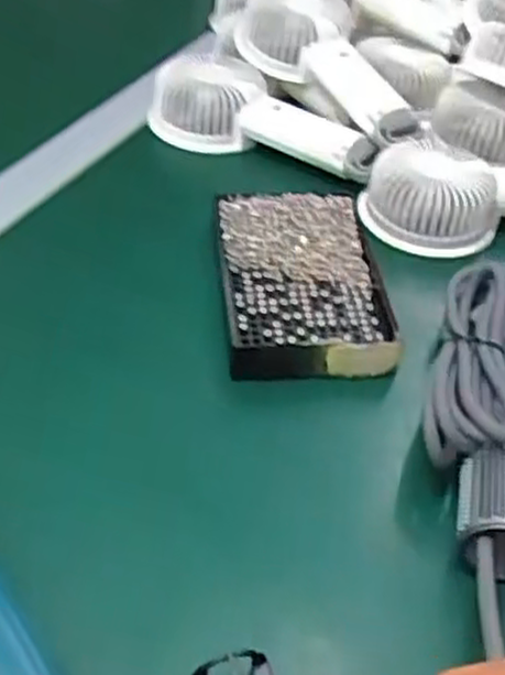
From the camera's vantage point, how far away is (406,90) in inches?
24.23

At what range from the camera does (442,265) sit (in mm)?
524

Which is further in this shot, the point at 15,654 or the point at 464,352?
the point at 464,352

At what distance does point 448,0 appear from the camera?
26.36 inches

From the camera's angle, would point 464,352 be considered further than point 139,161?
No

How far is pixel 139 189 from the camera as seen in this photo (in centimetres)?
56.3

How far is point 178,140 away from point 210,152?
24 millimetres

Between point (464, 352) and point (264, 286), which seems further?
point (264, 286)

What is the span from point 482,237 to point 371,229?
0.071 metres

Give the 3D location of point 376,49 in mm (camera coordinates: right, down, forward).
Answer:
(95, -221, 628)

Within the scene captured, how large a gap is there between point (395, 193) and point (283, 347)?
0.154 metres

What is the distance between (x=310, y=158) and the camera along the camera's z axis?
57.0cm

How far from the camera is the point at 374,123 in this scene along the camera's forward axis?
1.860 feet

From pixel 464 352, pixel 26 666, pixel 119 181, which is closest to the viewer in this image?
pixel 26 666

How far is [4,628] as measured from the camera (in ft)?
1.008

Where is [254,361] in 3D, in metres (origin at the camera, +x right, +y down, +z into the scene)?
(0.001, 0.012, 0.429)

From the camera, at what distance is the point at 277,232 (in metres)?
0.495

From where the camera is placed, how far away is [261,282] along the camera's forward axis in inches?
18.70

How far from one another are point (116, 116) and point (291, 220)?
0.180 meters

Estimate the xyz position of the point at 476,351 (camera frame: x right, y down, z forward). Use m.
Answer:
(0.112, 0.007, 0.416)

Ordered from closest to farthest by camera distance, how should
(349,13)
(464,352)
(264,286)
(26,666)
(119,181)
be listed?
(26,666)
(464,352)
(264,286)
(119,181)
(349,13)

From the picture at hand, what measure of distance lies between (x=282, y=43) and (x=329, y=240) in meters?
0.195

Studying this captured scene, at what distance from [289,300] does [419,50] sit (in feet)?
0.927
